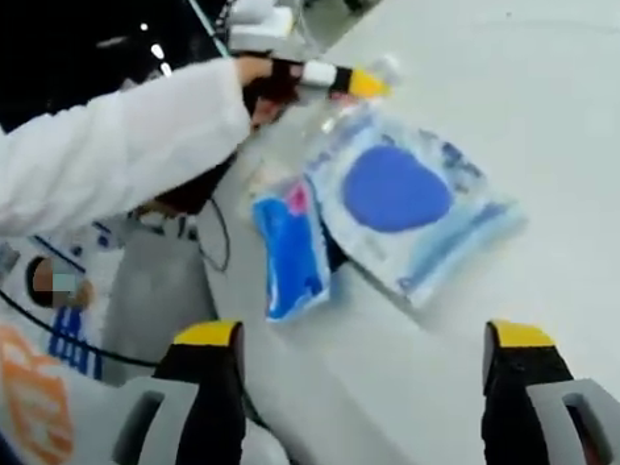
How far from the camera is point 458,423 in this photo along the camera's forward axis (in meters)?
0.126

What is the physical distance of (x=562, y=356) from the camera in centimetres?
9.8

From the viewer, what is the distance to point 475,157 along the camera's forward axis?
0.198 m

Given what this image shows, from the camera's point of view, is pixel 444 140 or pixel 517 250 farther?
pixel 444 140

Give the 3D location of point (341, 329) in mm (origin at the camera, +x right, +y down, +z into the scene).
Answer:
(24, 83, 226)

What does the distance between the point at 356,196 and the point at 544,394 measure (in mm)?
211

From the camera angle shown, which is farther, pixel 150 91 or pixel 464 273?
pixel 150 91

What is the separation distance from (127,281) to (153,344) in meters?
0.138

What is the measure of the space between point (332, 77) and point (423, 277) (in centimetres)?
20.5

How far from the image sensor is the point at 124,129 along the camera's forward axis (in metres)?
0.215

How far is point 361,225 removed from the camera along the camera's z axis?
0.224 meters

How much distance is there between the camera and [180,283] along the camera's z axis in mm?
472

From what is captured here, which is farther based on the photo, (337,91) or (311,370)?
(337,91)

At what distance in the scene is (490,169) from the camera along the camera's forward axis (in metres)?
0.184

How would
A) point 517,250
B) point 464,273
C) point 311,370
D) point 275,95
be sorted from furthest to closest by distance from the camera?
point 275,95 → point 311,370 → point 464,273 → point 517,250

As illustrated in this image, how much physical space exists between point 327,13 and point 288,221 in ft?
14.297

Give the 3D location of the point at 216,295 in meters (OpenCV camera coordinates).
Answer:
(-0.149, 0.101, 0.417)

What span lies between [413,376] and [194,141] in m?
0.273

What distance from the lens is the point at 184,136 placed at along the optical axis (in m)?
0.242

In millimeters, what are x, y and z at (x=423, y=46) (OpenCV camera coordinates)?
(165, -284, 332)

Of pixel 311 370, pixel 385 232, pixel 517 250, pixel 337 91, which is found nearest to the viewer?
pixel 517 250

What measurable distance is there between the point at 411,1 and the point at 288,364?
74.7 cm

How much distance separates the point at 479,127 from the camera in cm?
20.6
